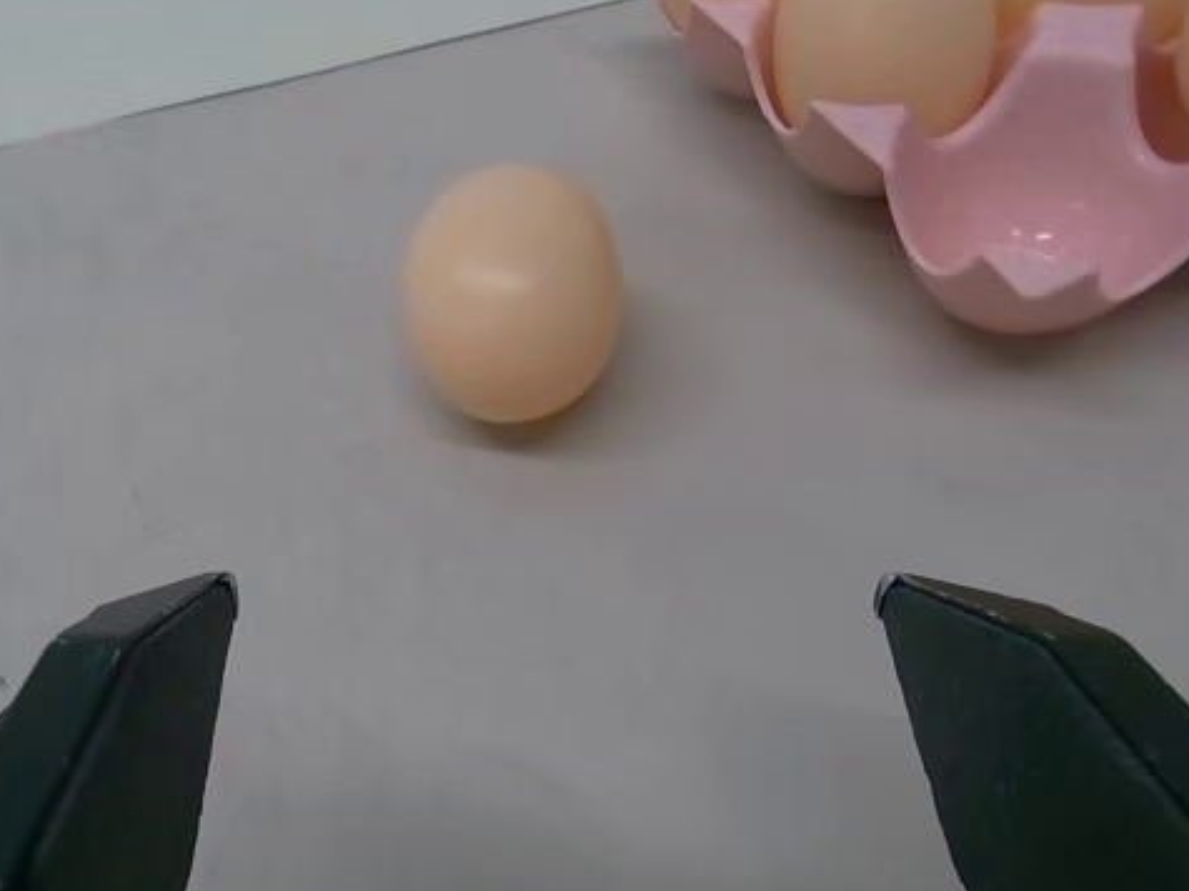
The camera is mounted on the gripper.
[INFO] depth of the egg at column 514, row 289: 6 inches
